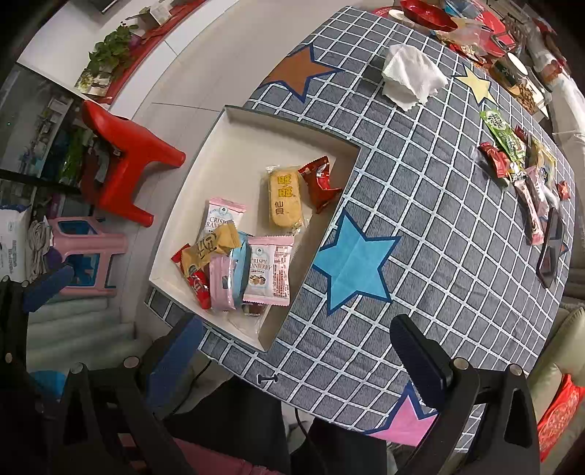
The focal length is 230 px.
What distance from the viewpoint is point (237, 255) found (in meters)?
0.275

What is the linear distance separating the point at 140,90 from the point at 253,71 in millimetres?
685

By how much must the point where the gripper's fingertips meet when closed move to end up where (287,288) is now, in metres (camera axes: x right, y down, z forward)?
(-0.009, 0.007, 0.124)

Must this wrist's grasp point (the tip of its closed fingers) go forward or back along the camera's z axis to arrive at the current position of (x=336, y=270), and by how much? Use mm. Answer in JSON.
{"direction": "forward", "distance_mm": 150}

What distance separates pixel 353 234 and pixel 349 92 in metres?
0.225

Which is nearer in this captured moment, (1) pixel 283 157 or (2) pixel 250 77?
(1) pixel 283 157

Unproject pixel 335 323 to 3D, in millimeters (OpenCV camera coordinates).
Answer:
(52, 96, 278)

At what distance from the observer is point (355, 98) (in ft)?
0.915

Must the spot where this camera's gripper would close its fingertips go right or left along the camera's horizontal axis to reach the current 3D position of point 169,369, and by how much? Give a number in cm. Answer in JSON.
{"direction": "left", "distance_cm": 5.1}

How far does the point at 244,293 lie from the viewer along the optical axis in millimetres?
262

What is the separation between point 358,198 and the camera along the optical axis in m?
0.279

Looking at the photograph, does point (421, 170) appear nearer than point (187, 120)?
Yes

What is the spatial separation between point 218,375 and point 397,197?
100.7cm

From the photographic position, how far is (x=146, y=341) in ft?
2.889

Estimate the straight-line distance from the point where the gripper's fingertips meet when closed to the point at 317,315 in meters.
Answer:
0.161

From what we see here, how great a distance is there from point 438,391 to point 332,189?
0.228m

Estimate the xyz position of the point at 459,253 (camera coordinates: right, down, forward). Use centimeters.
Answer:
(23.4, 0.6, 25.8)

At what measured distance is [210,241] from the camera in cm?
25.9

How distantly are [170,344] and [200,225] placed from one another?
0.816ft

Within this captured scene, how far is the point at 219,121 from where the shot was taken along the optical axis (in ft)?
0.899

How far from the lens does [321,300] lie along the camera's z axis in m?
0.281

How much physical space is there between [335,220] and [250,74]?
106.1cm

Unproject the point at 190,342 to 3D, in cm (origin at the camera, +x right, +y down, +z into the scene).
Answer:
(-4.8, 4.3, 8.9)

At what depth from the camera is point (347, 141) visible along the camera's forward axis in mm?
250

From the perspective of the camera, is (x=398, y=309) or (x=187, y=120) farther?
(x=187, y=120)
